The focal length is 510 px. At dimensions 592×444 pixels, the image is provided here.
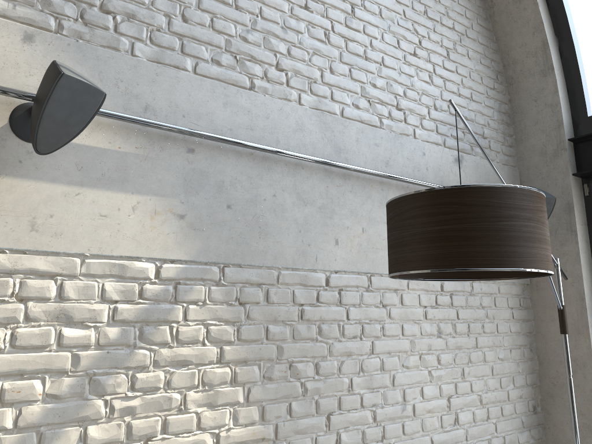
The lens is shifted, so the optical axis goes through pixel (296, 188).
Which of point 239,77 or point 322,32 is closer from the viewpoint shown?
point 239,77

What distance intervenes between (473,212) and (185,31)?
138 centimetres

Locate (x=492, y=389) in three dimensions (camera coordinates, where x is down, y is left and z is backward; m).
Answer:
(1.15, -1.12, -2.92)

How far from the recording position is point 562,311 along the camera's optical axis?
281 centimetres

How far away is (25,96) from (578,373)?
3.23 m

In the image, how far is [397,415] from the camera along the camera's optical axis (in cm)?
246

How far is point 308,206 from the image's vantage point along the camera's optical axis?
7.81ft

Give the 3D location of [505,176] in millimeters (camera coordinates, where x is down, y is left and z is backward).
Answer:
(-85, -1403, -3424)

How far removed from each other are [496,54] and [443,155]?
1.11 metres

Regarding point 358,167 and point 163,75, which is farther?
point 358,167

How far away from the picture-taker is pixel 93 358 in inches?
67.6

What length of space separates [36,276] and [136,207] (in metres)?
0.40

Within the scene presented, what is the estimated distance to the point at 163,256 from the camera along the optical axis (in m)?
1.93

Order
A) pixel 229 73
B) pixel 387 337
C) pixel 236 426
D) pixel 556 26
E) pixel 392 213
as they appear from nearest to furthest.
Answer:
pixel 392 213 < pixel 236 426 < pixel 229 73 < pixel 387 337 < pixel 556 26

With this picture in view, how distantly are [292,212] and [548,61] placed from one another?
225cm

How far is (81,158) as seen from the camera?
5.96ft

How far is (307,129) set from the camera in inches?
97.1

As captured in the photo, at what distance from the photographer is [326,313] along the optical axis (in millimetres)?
2326

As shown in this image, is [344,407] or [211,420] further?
[344,407]

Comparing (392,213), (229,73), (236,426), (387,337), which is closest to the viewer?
(392,213)

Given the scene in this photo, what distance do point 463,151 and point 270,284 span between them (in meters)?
1.67

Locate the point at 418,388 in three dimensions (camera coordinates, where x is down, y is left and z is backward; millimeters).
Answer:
(1012, -622, -2589)

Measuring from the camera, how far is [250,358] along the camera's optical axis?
6.76ft
